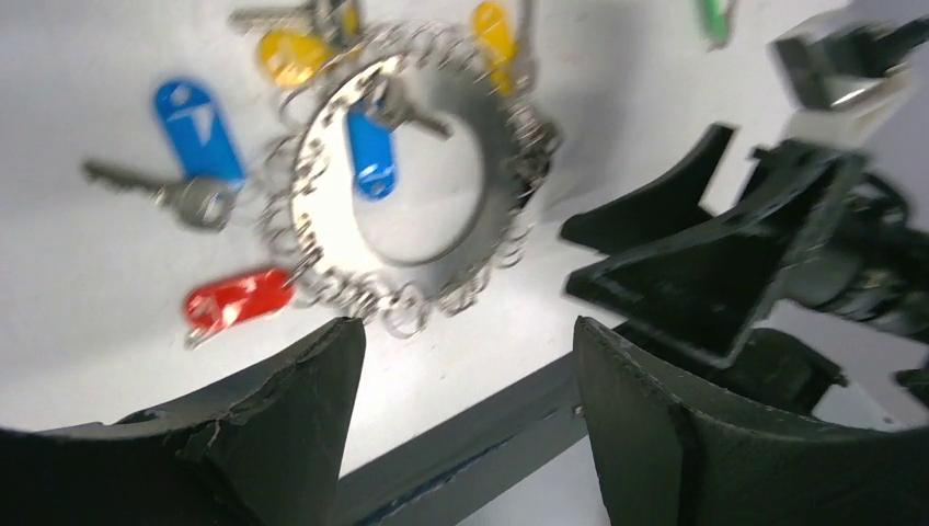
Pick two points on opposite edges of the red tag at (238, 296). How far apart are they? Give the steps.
Physical size: about 2.1 cm
Edge pixels: (232, 279), (247, 320)
Apparent size = sqrt((247 - 232)^2 + (320 - 279)^2) = 44 px
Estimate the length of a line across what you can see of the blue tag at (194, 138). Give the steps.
Physical size: about 2.1 cm
Edge pixels: (174, 148), (224, 124)
Apparent size = sqrt((224 - 174)^2 + (148 - 124)^2) = 55 px
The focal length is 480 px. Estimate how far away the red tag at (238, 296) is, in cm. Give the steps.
Distance from the camera = focal length * physical size / apparent size = 480 * 2.1 / 44 = 22.9 cm
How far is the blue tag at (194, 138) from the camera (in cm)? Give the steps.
Distance from the camera = focal length * physical size / apparent size = 480 * 2.1 / 55 = 18.3 cm
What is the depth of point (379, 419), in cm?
30.7
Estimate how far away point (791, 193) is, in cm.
19.0
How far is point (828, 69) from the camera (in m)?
0.213
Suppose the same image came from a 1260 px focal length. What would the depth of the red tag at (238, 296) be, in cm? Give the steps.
Distance from the camera = focal length * physical size / apparent size = 1260 * 2.1 / 44 = 60.1 cm
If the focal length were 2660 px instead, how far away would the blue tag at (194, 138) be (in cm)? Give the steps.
Distance from the camera = focal length * physical size / apparent size = 2660 * 2.1 / 55 = 101.6 cm
